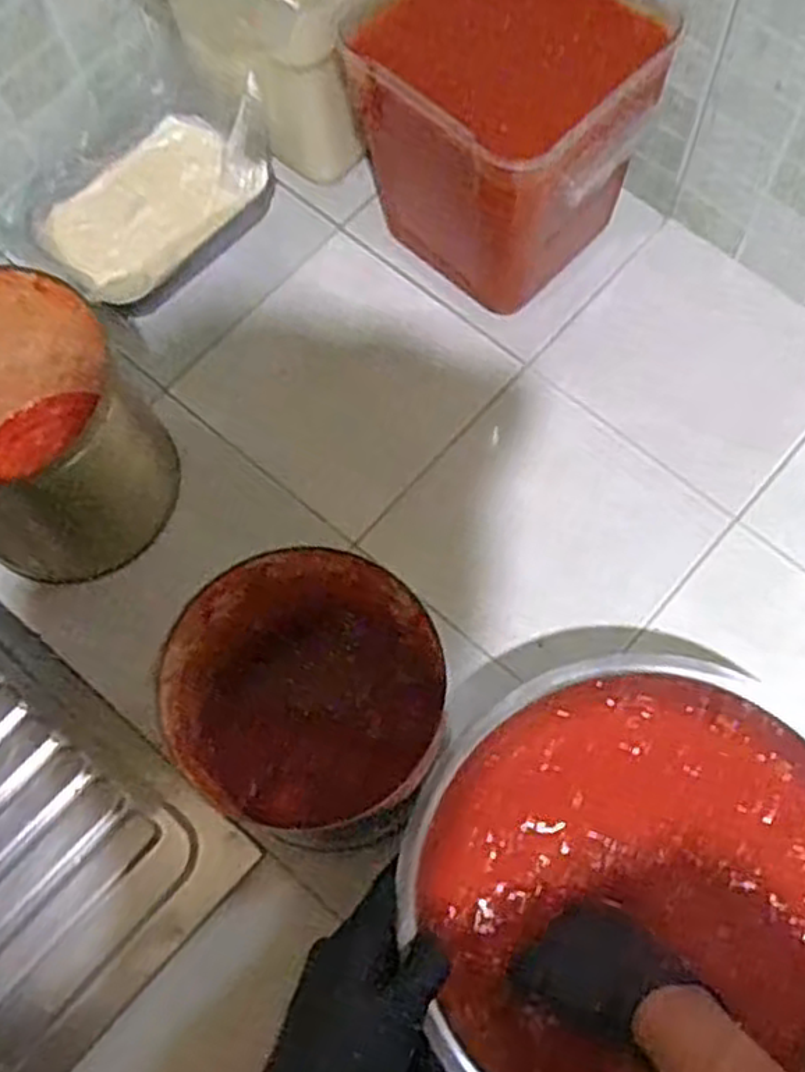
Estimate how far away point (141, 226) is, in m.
0.705
